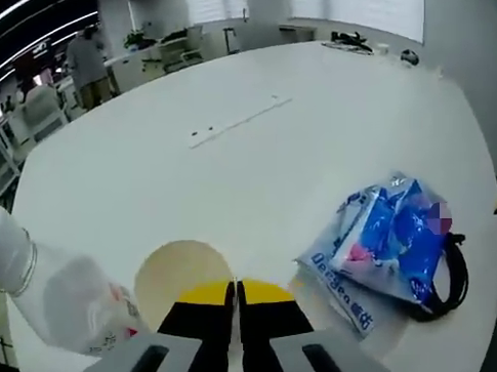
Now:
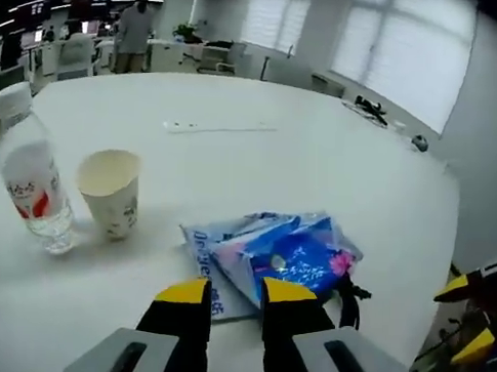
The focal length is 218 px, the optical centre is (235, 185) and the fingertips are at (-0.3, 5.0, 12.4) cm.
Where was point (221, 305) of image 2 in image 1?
[368, 315]
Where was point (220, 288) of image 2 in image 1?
[361, 300]
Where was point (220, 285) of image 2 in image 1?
[360, 297]
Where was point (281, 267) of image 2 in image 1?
[402, 249]
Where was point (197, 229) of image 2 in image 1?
[311, 253]
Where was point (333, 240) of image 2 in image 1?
[425, 201]
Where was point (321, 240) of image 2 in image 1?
[415, 205]
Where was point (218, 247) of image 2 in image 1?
[341, 261]
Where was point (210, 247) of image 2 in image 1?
[334, 265]
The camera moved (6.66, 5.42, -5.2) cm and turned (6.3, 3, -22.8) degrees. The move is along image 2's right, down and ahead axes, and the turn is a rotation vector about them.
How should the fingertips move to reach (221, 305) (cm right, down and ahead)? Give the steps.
Same point in image 1: (368, 315)
Lens distortion: too large to triangulate
Depth ≈ 18.5 cm
Right of the camera ≈ -1.3 cm
Down from the camera ≈ 11.4 cm
From the fingertips = (right, down, depth) − fingertips = (-1.3, 11.4, 18.5) − (-0.3, 5.0, 12.4) = (-1.0, 6.4, 6.1) cm
Is that point where the fingertips would close? no
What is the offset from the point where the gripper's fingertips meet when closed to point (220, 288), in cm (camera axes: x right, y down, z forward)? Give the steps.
Same point in image 1: (361, 300)
Lens distortion: too large to triangulate
Depth ≈ 20.0 cm
Right of the camera ≈ -1.5 cm
Down from the camera ≈ 10.2 cm
From the fingertips = (right, down, depth) − fingertips = (-1.5, 10.2, 20.0) − (-0.3, 5.0, 12.4) = (-1.2, 5.2, 7.6) cm
Is that point where the fingertips would close? no
